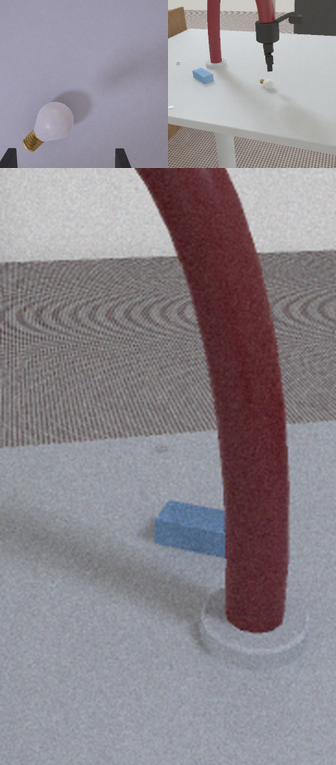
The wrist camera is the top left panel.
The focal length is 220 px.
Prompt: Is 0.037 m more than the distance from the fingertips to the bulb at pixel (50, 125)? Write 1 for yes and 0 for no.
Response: 0

